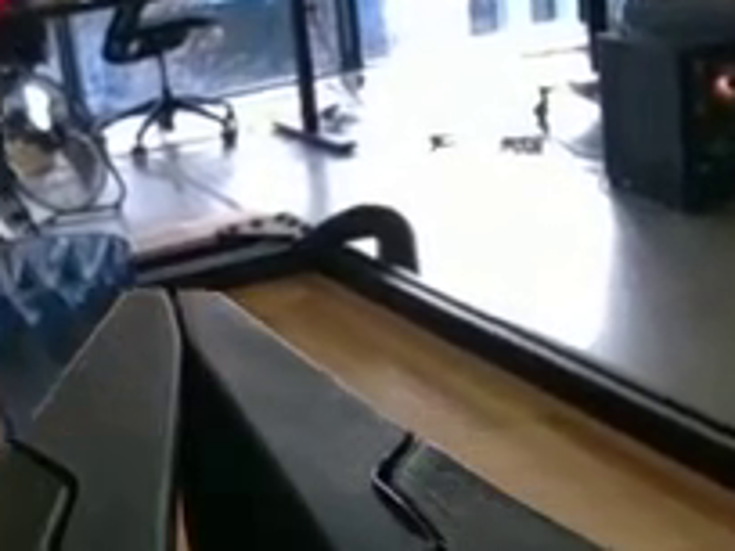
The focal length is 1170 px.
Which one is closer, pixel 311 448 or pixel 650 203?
pixel 311 448

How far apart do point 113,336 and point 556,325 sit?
2.943 m

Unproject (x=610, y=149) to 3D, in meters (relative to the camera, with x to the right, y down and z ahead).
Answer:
(0.740, -0.410, 3.980)

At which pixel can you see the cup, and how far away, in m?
[37,286], 0.536 m

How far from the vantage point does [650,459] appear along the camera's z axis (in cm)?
56.9

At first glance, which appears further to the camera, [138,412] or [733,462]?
[733,462]

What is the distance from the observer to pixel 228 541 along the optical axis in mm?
89

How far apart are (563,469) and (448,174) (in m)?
3.850

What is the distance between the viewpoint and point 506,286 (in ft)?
10.820

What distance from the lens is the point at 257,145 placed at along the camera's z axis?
4921 millimetres

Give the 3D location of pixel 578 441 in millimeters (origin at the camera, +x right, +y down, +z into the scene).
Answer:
(92, 75, 592)

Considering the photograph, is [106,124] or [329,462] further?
[106,124]

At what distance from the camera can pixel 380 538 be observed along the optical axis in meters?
0.067

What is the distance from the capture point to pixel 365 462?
0.249 feet

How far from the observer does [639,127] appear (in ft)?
12.535

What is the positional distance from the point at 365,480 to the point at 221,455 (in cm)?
1.9

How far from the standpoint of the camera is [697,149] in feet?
12.056

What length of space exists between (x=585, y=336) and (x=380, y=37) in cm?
253.3
